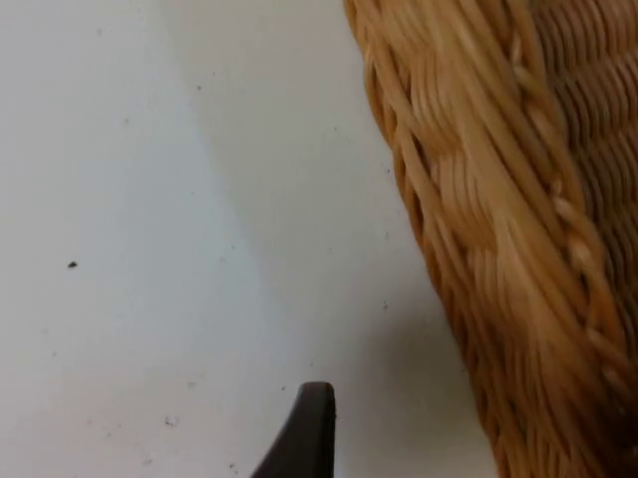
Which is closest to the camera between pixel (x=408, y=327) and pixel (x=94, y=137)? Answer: pixel (x=94, y=137)
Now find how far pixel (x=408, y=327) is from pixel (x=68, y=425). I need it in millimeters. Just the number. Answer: 86
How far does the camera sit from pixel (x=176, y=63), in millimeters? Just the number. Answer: 145
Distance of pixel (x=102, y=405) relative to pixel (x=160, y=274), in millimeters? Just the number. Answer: 32
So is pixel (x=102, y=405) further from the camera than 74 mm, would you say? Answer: yes
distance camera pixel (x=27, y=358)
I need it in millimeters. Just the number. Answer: 132
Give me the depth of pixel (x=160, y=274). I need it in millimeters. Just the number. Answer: 143
